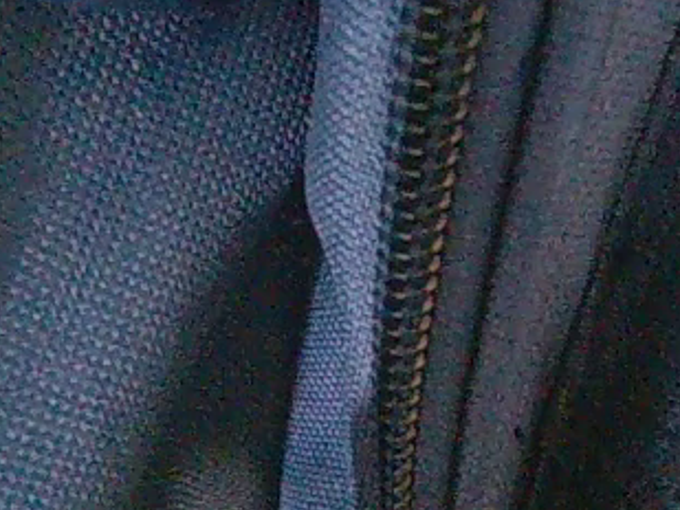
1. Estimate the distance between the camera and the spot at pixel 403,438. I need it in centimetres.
About 7.8cm
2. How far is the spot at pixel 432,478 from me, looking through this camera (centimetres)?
About 7.9cm
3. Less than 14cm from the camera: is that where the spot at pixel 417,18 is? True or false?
True
